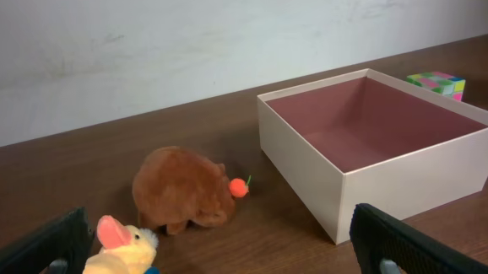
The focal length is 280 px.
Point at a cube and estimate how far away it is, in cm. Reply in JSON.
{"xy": [437, 81], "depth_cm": 44.2}
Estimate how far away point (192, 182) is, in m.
0.284
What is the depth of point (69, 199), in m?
0.389
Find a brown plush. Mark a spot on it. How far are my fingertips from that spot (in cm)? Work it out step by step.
Where the fingertips would meet: at (221, 219), depth ≈ 9.5 cm
Brown plush: at (181, 182), depth ≈ 28.3 cm
Ahead = object depth - fingertip depth = 28.3 - 9.5 = 18.8 cm
Right of the fingertips ≈ -4.3 cm
Down from the fingertips ≈ 2.8 cm
Total distance = sqrt(ahead^2 + right^2 + down^2) = sqrt(18.8^2 + (-4.3)^2 + 2.8^2) = 19.5 cm
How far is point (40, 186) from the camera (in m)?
0.424
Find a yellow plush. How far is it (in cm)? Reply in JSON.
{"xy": [126, 255], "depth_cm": 24.1}
